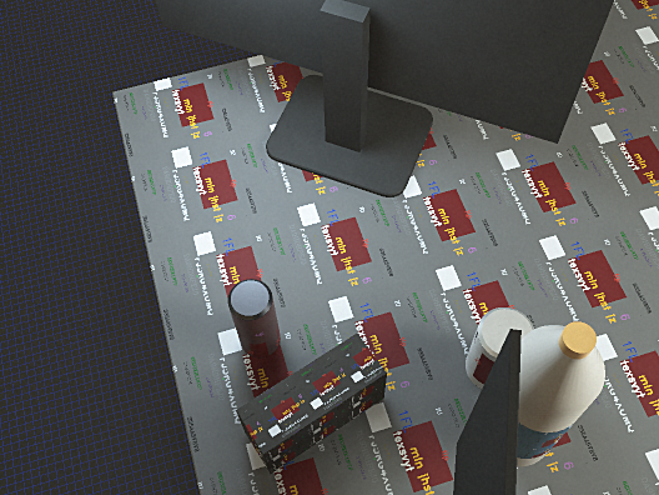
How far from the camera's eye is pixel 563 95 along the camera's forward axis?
3.140 feet

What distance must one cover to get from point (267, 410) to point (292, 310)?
0.630 feet

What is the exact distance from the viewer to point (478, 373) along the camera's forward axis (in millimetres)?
983

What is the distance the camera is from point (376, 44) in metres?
1.006

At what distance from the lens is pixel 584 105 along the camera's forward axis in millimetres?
1225

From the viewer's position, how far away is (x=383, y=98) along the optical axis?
4.028 feet

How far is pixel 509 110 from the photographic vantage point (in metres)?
1.017

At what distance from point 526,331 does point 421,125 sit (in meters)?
0.403

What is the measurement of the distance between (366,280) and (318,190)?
15.9 centimetres

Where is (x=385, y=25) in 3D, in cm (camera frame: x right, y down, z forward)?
(6.8, -27.0, 97.1)

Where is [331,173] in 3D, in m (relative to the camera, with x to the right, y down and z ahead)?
(0.003, -0.108, 1.166)

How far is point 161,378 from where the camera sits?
5.847ft

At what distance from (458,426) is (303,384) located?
213mm

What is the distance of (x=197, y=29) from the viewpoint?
1.122 metres

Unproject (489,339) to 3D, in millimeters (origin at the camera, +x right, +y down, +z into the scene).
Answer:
(184, 105, 922)

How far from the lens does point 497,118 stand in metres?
1.038

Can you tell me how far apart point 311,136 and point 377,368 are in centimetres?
41.1
